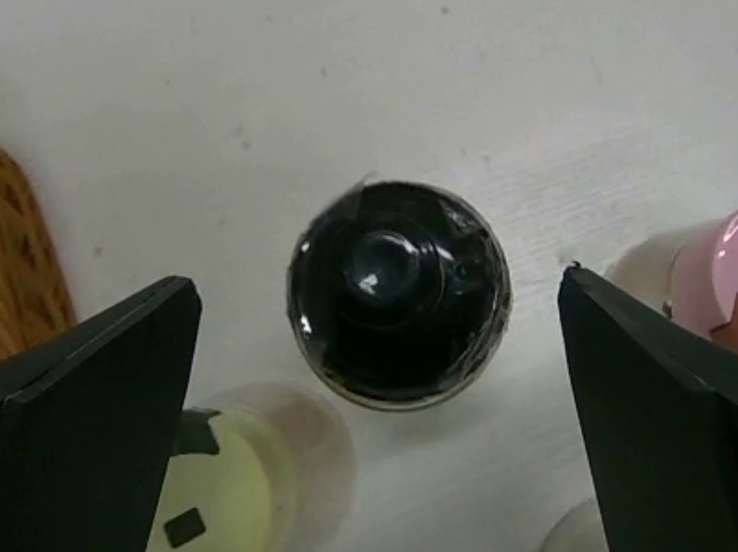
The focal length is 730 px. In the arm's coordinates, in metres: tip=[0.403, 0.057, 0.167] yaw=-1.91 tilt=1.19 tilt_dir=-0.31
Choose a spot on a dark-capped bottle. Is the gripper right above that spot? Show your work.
Dark-capped bottle: pixel (398, 291)
Where the gripper would land: (385, 304)
Error right in the picture ≈ 0.003 m
Error up in the picture ≈ 0.003 m
Picture right, in the arm's axes = (cos(yaw), sin(yaw)) = (cos(-1.91), sin(-1.91)) = (-0.333, -0.943)
Picture up, in the arm's axes = (-sin(yaw), cos(yaw)) = (0.943, -0.333)
Move = error right · picture right + error up · picture up = 0.003 · (-0.333, -0.943) + 0.003 · (0.943, -0.333) = (0.002, -0.004) m
New position = tip + move = (0.403, 0.057) + (0.002, -0.004) = (0.405, 0.053) m
Length of the move = √(0.002² + (-0.004)²) = 0.004 m
Lined up (within 0.02 m)? 0.004 < 0.02, so yes
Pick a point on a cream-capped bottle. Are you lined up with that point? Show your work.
Cream-capped bottle: pixel (205, 521)
Where the gripper would land: (385, 304)
Error right in the picture ≈ -0.046 m
Error up in the picture ≈ -0.048 m
Picture right, in the arm's axes = (cos(yaw), sin(yaw)) = (cos(-1.91), sin(-1.91)) = (-0.333, -0.943)
Picture up, in the arm's axes = (-sin(yaw), cos(yaw)) = (0.943, -0.333)
Move = error right · picture right + error up · picture up = -0.046 · (-0.333, -0.943) + (-0.048) · (0.943, -0.333) = (-0.030, 0.059) m
New position = tip + move = (0.403, 0.057) + (-0.030, 0.059) = (0.373, 0.116) m
Length of the move = √((-0.030)² + 0.059²) = 0.066 m
Lined up (within 0.02 m)? 0.066 ≥ 0.02, so no
